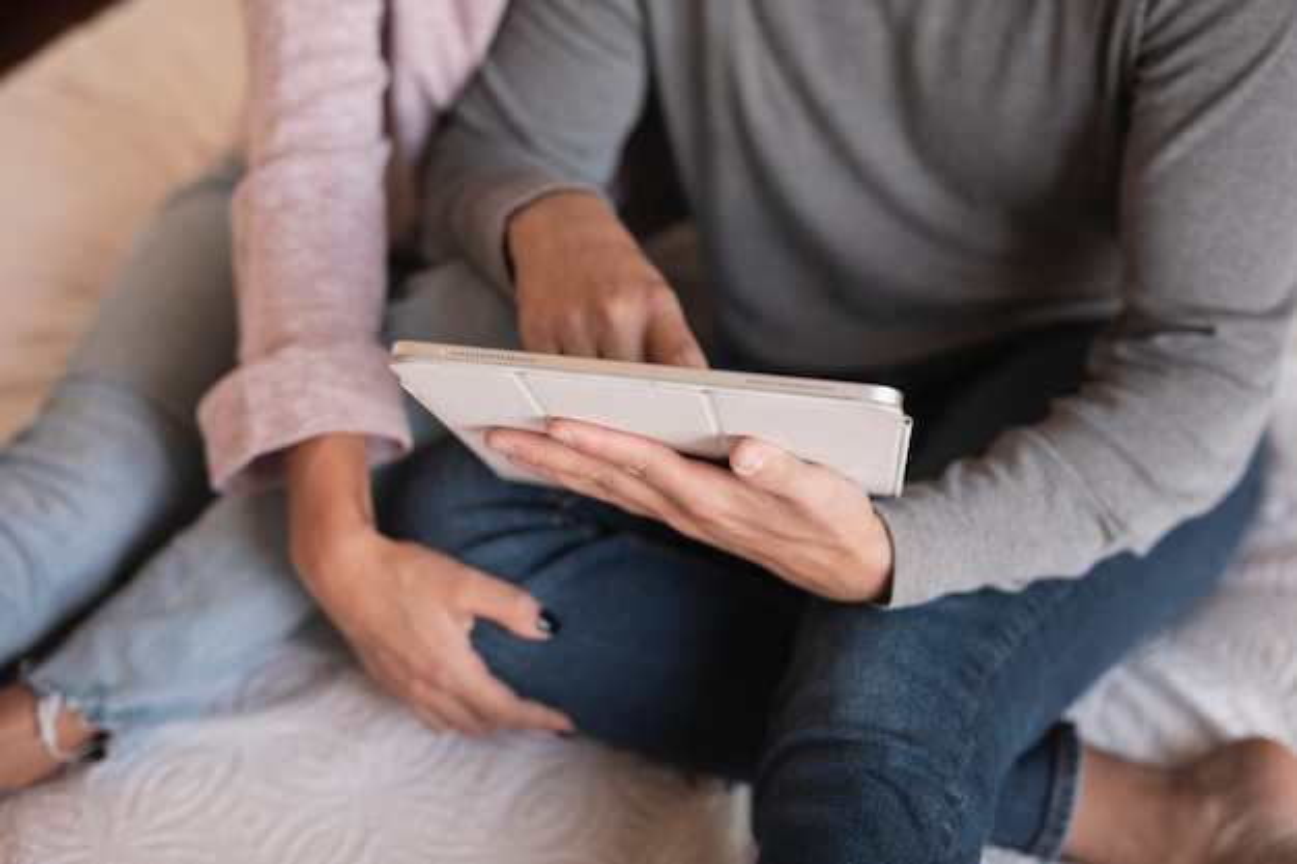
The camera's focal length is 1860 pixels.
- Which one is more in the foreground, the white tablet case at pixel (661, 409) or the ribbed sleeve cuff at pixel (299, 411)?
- the white tablet case
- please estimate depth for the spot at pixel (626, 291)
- 0.975 metres
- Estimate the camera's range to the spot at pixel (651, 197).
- 1.318 metres
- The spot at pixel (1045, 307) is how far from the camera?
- 1.132 metres
